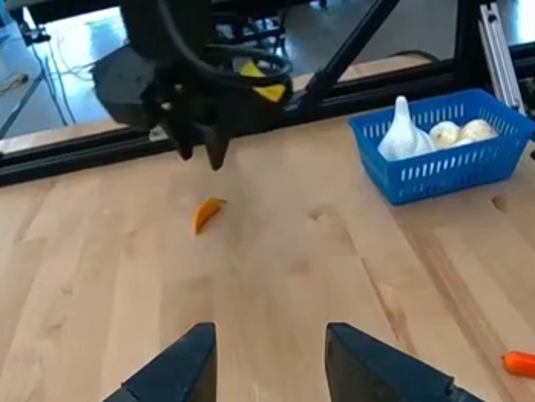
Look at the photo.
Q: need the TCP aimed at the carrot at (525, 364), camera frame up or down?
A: Go down to aim at the carrot at (525, 364).
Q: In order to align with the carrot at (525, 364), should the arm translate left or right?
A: Easy: right.
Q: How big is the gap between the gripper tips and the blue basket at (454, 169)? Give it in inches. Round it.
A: Estimated at 17 in.
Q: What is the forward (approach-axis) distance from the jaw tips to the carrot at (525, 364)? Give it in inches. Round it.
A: Estimated 7 in.
